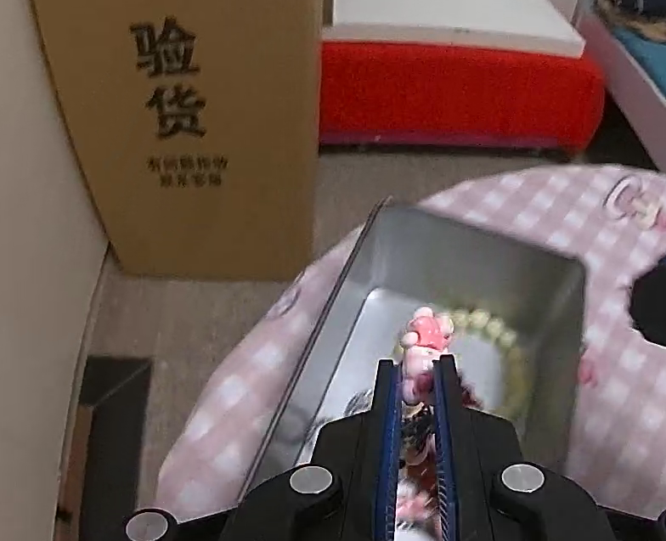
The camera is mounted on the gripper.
Find the distance between the spot at pixel (627, 395) and the spot at pixel (151, 24).
[A] 1355 mm [B] 755 mm [C] 2430 mm [D] 4359 mm
[B]
distance from camera to the spot at pixel (137, 334)?
[A] 432 mm [B] 1068 mm [C] 679 mm [D] 1679 mm
[B]
What's the depth of the spot at pixel (342, 425) in this frame?
[A] 21 mm [B] 101 mm [C] 46 mm [D] 218 mm
[B]
I need to know: is the spot at pixel (627, 395) over 400 mm from the camera?
[A] No [B] Yes
[A]
Tell me: the spot at pixel (598, 335) or the spot at pixel (151, 24), which is nearer the camera?
[A] the spot at pixel (151, 24) [B] the spot at pixel (598, 335)
[B]
Distance, the spot at pixel (342, 425) to the spot at pixel (372, 263)?
[A] 150 mm [B] 80 mm [C] 283 mm
[A]
the spot at pixel (372, 263) further than 100 mm from cam
[A] No [B] Yes
[B]
